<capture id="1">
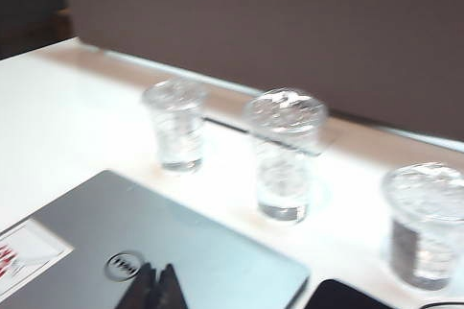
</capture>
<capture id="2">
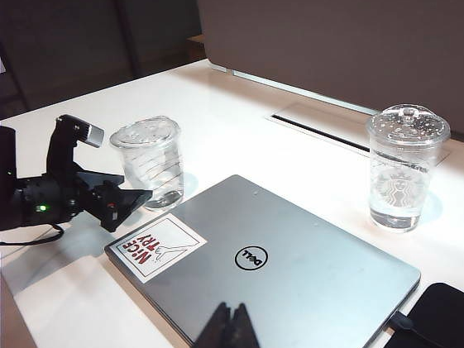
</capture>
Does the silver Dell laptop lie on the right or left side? Right.
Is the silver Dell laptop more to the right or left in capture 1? Left.
